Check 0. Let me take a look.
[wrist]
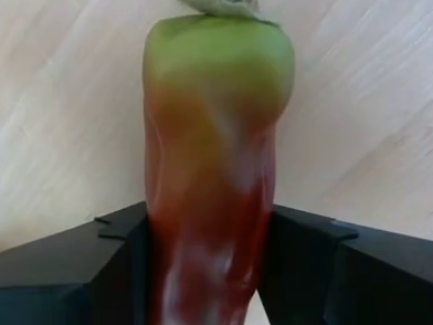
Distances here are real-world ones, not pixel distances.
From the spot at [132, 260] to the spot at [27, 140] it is 2 inches.
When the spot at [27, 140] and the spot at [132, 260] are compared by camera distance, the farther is the spot at [27, 140].
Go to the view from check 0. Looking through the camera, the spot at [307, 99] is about 4 inches away.
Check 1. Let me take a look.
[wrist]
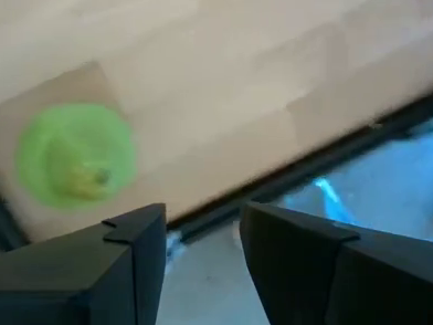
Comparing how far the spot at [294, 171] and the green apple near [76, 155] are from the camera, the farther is the spot at [294, 171].
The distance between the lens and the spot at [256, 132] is 12 inches.
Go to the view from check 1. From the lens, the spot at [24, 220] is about 11 inches away.
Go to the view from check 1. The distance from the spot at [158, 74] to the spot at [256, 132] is 4 inches.
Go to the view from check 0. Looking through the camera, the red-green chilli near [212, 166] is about 3 inches away.
